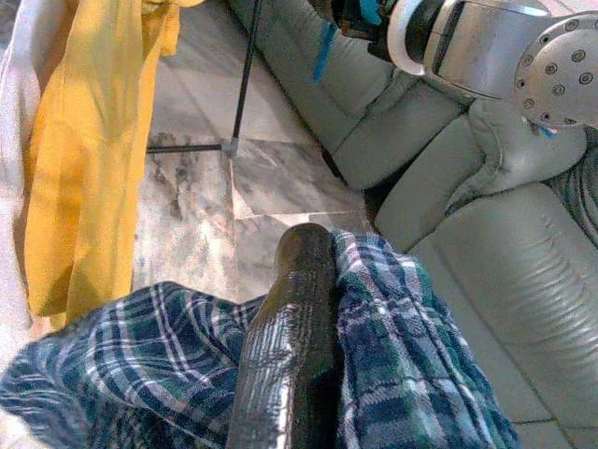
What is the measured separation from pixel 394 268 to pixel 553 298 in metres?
1.019

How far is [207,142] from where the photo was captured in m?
1.123

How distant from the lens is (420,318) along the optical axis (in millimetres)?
62

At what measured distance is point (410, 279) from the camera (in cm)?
7.0

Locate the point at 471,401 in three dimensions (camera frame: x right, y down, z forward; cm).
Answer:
(2.4, 2.6, 5.4)

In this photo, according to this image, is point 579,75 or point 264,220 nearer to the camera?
point 579,75

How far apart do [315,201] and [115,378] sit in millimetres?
1126

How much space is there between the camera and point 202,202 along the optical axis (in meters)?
1.008

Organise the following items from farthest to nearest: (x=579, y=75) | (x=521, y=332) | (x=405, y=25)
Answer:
1. (x=521, y=332)
2. (x=405, y=25)
3. (x=579, y=75)

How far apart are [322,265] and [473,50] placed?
0.699ft

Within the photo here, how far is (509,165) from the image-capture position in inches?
36.44

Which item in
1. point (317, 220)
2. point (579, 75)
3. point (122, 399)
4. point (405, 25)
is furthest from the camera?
point (317, 220)

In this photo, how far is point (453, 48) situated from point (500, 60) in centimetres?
3.2

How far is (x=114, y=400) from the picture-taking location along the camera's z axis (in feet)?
0.332

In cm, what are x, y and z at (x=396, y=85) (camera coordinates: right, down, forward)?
(26.1, -38.4, 104.5)

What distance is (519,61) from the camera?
21.0 cm

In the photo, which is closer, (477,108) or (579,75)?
(579,75)

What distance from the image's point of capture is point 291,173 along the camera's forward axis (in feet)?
4.039

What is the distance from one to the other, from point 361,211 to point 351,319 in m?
1.262

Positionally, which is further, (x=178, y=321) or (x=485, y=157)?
(x=485, y=157)

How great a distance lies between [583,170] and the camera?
3.365 ft

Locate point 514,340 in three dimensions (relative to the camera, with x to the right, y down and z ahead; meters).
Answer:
(0.535, 0.292, 0.949)
